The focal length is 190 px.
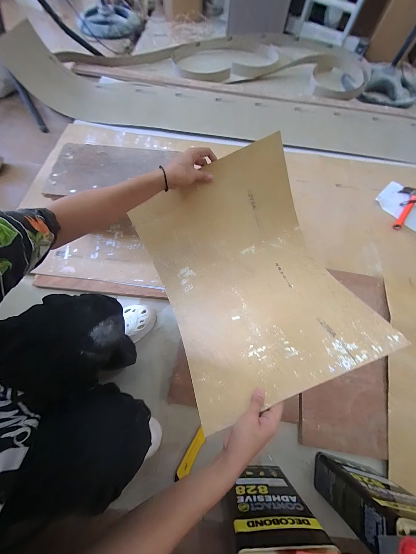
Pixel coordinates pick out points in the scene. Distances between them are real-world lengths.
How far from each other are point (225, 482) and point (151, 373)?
0.383 meters

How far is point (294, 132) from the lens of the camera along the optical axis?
1.120 m

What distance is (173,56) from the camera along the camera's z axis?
1319mm

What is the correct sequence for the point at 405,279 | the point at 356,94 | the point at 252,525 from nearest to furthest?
the point at 252,525 < the point at 405,279 < the point at 356,94

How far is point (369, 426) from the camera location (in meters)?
0.544

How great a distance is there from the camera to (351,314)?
0.393 meters

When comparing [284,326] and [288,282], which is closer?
[284,326]

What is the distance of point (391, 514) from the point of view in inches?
12.48

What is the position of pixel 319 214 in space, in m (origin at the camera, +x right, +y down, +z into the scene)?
(0.460, -0.255, 0.805)

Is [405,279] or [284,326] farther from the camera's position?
[405,279]

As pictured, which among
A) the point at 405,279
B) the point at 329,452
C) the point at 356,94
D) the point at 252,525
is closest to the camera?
the point at 252,525

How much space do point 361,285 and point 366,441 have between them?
1.574 ft

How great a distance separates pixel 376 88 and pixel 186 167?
5.520ft

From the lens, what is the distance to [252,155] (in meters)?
0.446

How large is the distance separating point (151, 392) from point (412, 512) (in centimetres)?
59.5

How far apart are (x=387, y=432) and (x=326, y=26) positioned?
94.55 inches

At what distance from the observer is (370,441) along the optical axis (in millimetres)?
532

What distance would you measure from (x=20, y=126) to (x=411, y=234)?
6.195 ft

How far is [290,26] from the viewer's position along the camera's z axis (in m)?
1.433

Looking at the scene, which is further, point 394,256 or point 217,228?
point 394,256

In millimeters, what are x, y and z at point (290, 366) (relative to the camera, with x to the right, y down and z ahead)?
(157, 173, 360)

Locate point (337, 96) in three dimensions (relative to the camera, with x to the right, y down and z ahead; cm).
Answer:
(78.5, -108.5, 120.3)

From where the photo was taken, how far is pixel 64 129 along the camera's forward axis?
38.05 inches
